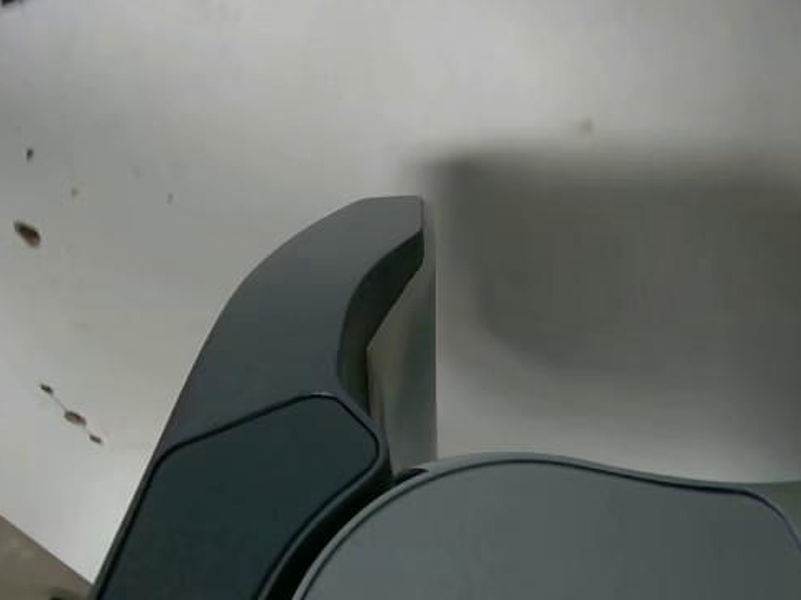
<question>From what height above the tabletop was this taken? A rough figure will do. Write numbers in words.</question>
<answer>thirteen centimetres</answer>
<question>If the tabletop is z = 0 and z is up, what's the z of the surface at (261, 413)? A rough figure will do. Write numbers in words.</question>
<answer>nine centimetres</answer>
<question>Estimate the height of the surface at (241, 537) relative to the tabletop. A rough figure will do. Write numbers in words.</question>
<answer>eleven centimetres</answer>
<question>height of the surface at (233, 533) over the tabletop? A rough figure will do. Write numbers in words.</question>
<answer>eleven centimetres</answer>
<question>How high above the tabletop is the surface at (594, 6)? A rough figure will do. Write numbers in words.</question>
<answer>zero centimetres</answer>
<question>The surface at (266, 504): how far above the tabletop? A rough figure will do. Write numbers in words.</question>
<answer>eleven centimetres</answer>
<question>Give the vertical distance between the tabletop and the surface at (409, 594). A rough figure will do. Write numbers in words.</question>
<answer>eleven centimetres</answer>
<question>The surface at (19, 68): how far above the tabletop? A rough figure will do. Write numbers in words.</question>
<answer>zero centimetres</answer>
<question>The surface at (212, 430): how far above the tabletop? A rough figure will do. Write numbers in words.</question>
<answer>ten centimetres</answer>
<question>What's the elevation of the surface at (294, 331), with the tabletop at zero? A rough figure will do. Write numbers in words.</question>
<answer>eight centimetres</answer>
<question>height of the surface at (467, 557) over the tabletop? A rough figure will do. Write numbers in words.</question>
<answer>eleven centimetres</answer>
